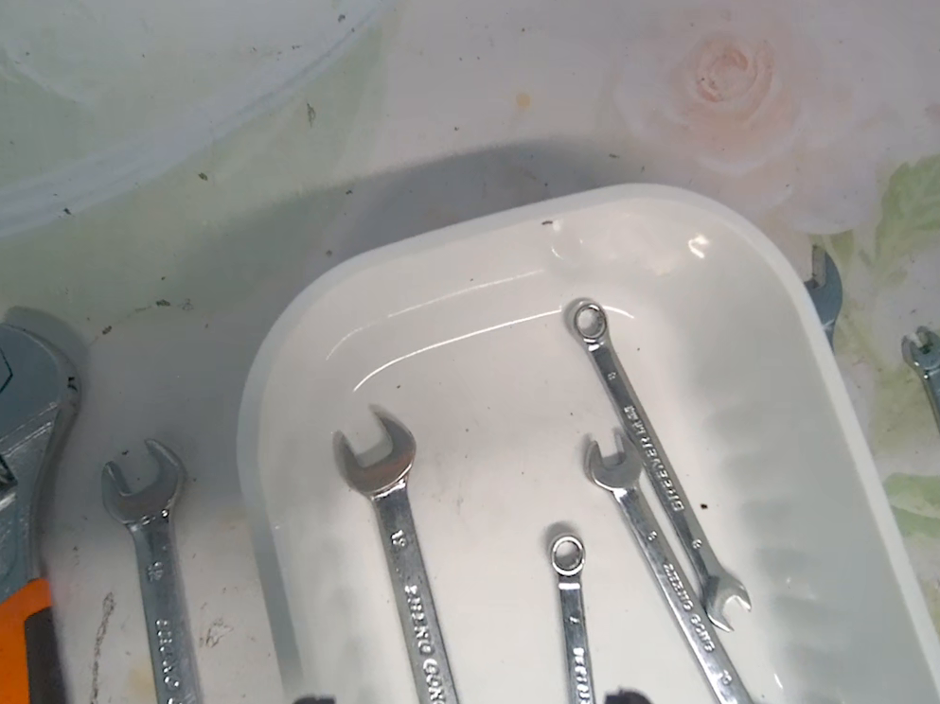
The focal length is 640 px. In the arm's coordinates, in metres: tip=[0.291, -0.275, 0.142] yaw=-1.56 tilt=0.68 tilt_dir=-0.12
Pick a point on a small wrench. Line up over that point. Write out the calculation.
Small wrench: pixel (920, 347)
Where the gripper would land: (431, 576)
Offset right in the picture ≈ 0.191 m
Offset up in the picture ≈ 0.076 m
Picture right, in the arm's axes = (cos(yaw), sin(yaw)) = (cos(-1.56), sin(-1.56)) = (0.011, -1.000)
Picture up, in the arm's axes = (-sin(yaw), cos(yaw)) = (1.000, 0.011)
Move = offset right · picture right + offset up · picture up = 0.191 · (0.011, -1.000) + 0.076 · (1.000, 0.011) = (0.078, -0.190) m
New position = tip + move = (0.291, -0.275) + (0.078, -0.190) = (0.369, -0.465) m
Distance to move = √(0.078² + (-0.190)²) = 0.205 m
Lined up already (within 0.02 m)? 0.205 ≥ 0.02, so no
